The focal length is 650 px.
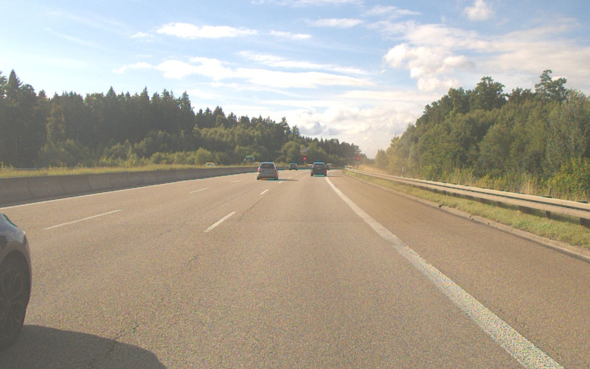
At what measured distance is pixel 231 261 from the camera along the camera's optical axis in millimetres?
10131

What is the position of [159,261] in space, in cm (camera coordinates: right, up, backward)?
(-206, -111, -1006)

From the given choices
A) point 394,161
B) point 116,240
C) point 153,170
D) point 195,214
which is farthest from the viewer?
point 394,161

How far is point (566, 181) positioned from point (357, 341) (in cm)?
3274

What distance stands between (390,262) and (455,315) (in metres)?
3.54

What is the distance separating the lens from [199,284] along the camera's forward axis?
326 inches

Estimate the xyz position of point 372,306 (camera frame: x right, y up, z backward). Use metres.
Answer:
(0.83, -1.25, -7.05)

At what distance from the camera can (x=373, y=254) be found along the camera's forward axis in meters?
11.1

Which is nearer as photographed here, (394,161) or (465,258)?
(465,258)

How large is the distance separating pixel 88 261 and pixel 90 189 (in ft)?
76.1

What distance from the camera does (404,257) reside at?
423 inches

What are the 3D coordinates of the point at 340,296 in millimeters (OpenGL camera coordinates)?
(523, -1232, -7566)

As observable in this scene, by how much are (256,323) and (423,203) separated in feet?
64.9

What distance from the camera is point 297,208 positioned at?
72.4 ft

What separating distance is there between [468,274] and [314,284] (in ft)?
7.60

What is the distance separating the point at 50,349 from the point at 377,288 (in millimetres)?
4135

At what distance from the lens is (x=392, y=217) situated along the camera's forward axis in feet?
62.0

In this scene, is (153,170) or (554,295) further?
(153,170)

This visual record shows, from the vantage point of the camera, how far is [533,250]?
12.0m

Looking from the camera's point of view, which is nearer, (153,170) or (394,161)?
(153,170)

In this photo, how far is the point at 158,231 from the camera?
1458 centimetres

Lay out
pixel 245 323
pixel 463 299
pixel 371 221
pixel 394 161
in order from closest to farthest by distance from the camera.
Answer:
pixel 245 323, pixel 463 299, pixel 371 221, pixel 394 161

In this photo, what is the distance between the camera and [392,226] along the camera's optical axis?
16.0 meters
